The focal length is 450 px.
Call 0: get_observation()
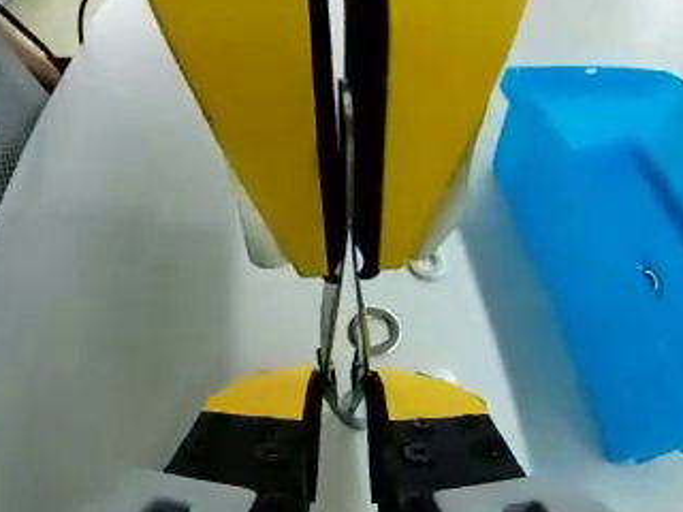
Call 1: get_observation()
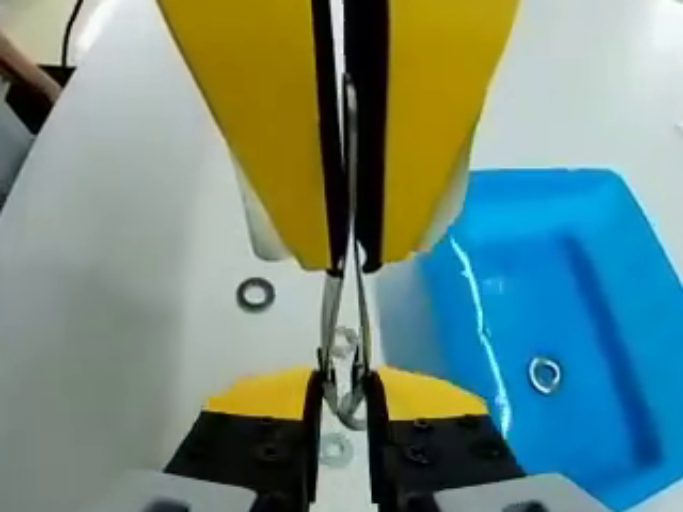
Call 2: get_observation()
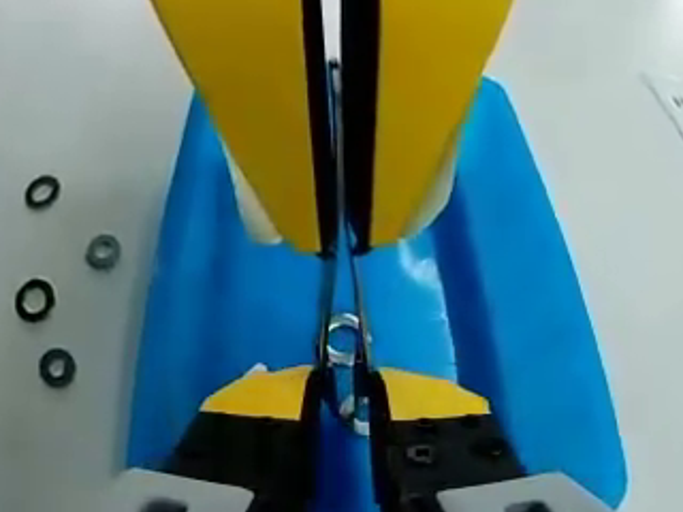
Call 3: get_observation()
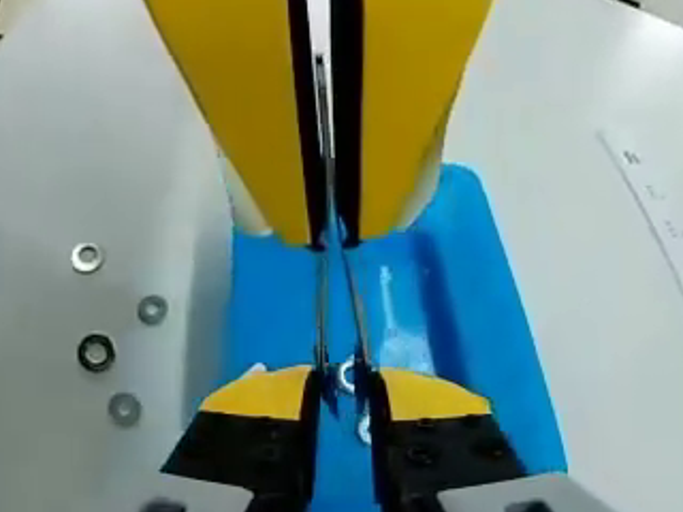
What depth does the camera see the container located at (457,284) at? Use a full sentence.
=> The picture puts the container located at (457,284) at a depth of 23.2 centimetres.
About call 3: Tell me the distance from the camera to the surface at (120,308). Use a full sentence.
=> Looking through the camera, the surface at (120,308) is about 20.5 centimetres away.
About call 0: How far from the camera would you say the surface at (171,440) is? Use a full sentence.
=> The surface at (171,440) appears at a camera distance of 13.9 centimetres.
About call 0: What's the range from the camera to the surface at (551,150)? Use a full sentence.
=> The surface at (551,150) appears at a camera distance of 15.1 centimetres.
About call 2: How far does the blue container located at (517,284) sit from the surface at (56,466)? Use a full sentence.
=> From the surface at (56,466) to the blue container located at (517,284) it is 17.5 centimetres.
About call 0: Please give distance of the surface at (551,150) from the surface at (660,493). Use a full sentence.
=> In the real scene, the surface at (551,150) and the surface at (660,493) are separated by 14.3 centimetres, point to point.
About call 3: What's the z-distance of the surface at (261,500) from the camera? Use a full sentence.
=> The distance from the camera to the surface at (261,500) is 6.5 centimetres.
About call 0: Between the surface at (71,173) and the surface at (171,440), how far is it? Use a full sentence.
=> Measured in 3D, the distance from the surface at (171,440) to the surface at (71,173) is 14.7 centimetres.
